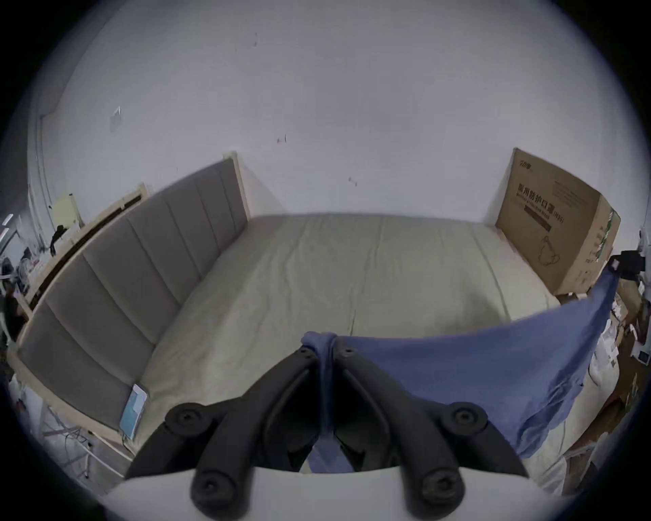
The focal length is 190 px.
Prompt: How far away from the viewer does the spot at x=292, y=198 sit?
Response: 97.1 cm.

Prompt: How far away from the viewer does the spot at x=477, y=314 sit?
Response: 43.9 cm.

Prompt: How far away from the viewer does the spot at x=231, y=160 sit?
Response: 79.6 cm.

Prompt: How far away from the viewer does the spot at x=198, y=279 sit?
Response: 62.5 cm.

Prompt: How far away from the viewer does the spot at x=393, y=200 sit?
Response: 91.3 cm.

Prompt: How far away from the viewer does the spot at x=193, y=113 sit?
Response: 67.3 cm.

